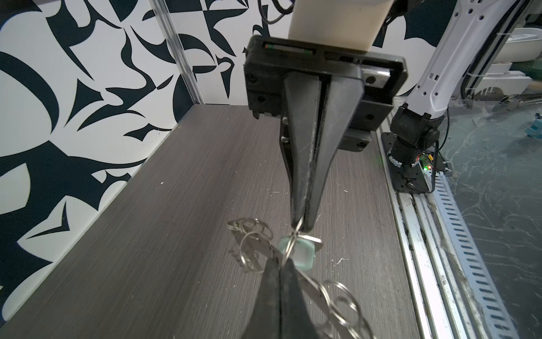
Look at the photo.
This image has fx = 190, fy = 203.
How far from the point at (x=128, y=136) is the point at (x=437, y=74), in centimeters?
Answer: About 79.5 cm.
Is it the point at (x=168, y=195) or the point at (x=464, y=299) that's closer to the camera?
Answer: The point at (x=464, y=299).
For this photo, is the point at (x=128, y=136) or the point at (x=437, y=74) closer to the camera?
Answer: The point at (x=437, y=74).
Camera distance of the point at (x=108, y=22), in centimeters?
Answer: About 51.4 cm.
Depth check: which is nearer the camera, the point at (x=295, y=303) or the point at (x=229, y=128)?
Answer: The point at (x=295, y=303).
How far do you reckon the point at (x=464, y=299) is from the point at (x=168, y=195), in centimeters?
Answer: About 63.8 cm.
